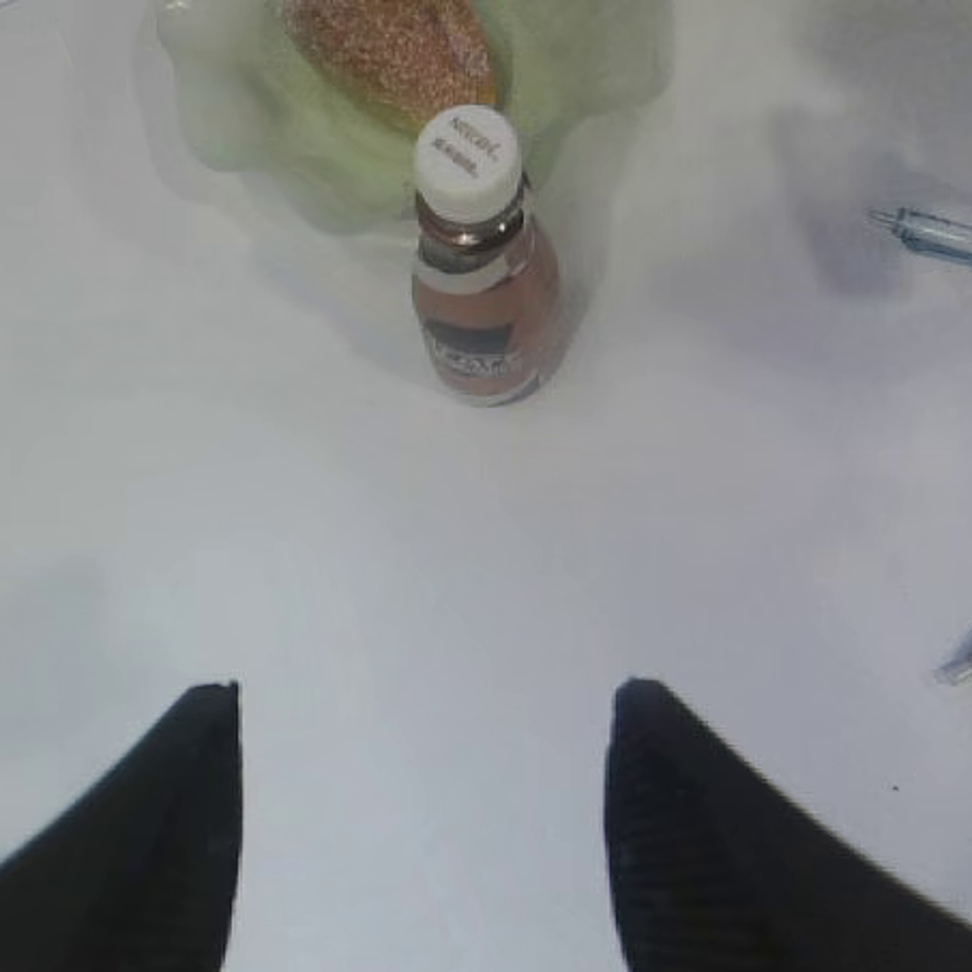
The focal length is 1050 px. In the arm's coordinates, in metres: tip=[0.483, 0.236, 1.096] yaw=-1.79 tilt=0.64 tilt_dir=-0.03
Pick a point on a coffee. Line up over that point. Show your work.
Coffee: pixel (479, 269)
Spot straight below the gripper: (518, 762)
Offset right in the picture ≈ -0.006 m
Offset up in the picture ≈ 0.160 m
Picture right, in the arm's axes = (cos(yaw), sin(yaw)) = (cos(-1.79), sin(-1.79)) = (-0.217, -0.976)
Picture up, in the arm's axes = (-sin(yaw), cos(yaw)) = (0.976, -0.217)
Move = offset right × picture right + offset up × picture up = -0.006 × (-0.217, -0.976) + 0.160 × (0.976, -0.217) = (0.157, -0.029) m
Goal = tip + move = (0.483, 0.236) + (0.157, -0.029) = (0.640, 0.207) m
Distance to move = √(0.157² + (-0.029)²) = 0.160 m
Already lined up (within 0.02 m)? 0.160 ≥ 0.02, so no
